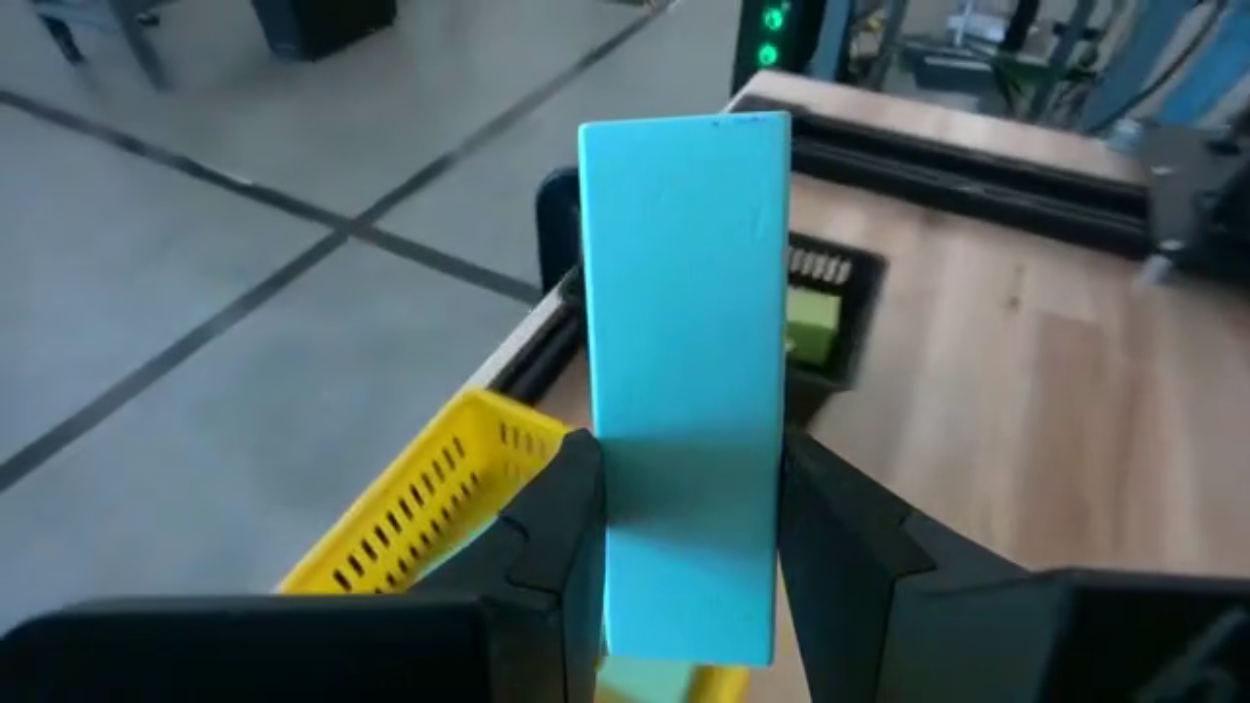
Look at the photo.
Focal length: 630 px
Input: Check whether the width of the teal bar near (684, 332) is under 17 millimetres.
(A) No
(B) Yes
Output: (A) No
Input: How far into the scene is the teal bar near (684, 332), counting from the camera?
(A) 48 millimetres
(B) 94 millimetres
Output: (B) 94 millimetres
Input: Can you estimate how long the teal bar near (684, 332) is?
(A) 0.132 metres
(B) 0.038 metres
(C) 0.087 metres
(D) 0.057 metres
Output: (C) 0.087 metres
